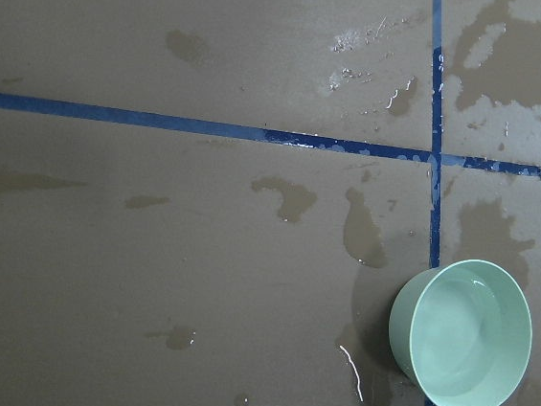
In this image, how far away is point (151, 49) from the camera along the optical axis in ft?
1.04

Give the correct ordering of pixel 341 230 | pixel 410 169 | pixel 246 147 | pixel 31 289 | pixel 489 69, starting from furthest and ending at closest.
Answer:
pixel 489 69
pixel 410 169
pixel 341 230
pixel 246 147
pixel 31 289

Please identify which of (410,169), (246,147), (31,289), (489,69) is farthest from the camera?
(489,69)

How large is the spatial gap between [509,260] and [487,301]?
0.06m

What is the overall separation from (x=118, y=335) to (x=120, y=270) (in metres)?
0.04

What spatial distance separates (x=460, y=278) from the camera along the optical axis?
1.224 feet

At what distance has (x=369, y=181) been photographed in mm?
369

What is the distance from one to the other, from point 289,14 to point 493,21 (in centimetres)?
21.3

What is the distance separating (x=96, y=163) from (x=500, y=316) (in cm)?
34.4

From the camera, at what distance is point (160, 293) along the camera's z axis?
0.31m

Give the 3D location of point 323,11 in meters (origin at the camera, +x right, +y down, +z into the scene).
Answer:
(0.043, -0.157, 0.365)

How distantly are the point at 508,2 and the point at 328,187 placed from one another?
10.77 inches

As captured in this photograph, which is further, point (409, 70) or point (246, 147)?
point (409, 70)

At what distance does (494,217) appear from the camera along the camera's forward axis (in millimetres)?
411

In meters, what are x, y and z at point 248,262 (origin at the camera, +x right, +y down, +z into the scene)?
(-0.016, 0.044, 0.330)

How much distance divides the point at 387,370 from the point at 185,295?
0.18 meters

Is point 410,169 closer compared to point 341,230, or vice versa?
point 341,230

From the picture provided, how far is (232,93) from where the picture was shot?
335mm

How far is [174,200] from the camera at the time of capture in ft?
1.03

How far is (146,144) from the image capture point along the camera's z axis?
31.1 cm

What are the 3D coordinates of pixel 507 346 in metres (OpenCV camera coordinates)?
(0.199, 0.120, 0.370)

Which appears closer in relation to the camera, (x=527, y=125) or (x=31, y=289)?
(x=31, y=289)

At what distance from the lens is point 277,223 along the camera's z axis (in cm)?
34.0
